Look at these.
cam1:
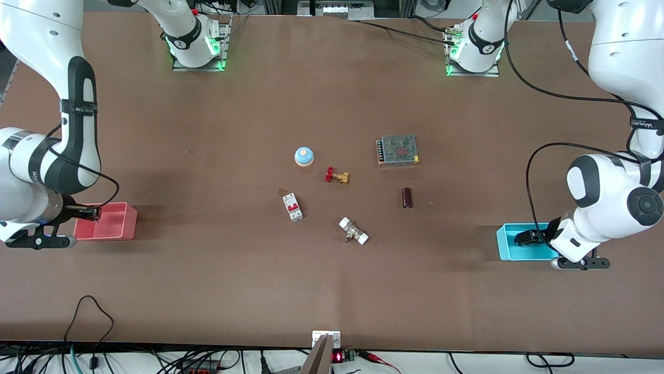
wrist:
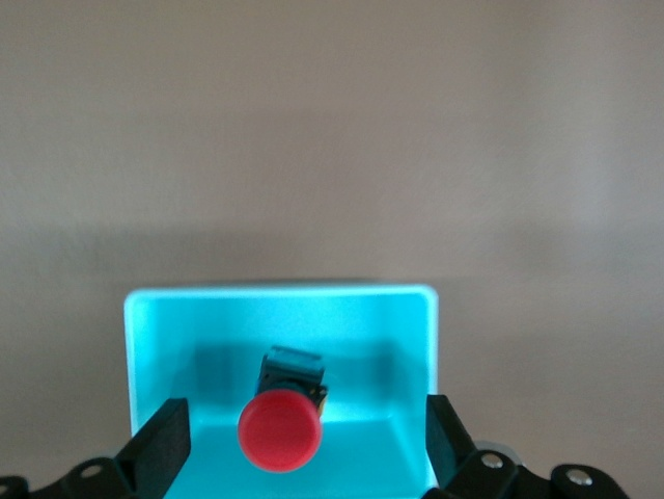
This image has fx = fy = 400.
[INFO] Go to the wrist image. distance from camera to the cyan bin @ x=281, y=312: 9.9 inches
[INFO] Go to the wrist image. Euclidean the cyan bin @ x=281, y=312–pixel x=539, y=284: 6.6 inches
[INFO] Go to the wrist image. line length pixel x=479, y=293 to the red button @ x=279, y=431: 6.0 inches
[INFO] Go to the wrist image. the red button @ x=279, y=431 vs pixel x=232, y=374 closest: the red button @ x=279, y=431
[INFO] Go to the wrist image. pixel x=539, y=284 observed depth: 10.2 inches
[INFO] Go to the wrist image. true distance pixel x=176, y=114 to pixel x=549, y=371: 11.3 inches
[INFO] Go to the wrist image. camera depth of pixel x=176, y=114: 9.5 inches
